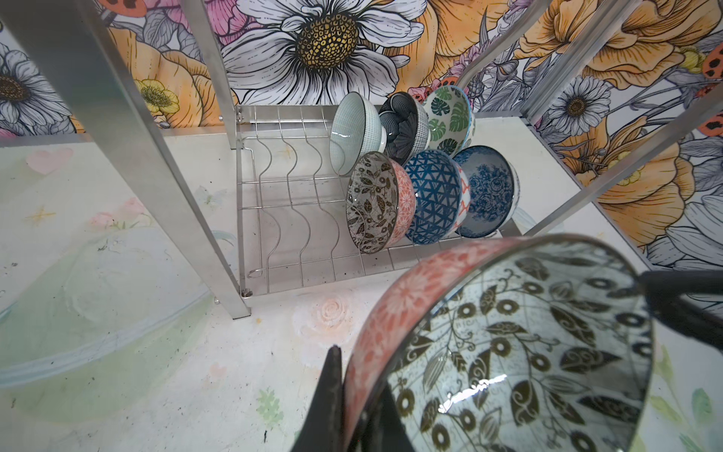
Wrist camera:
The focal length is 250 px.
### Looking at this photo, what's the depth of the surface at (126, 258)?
~31.4 cm

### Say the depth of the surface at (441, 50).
~48.5 cm

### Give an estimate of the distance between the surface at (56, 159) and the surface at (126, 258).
~20.4 cm

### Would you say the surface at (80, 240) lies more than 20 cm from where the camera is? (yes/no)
Yes

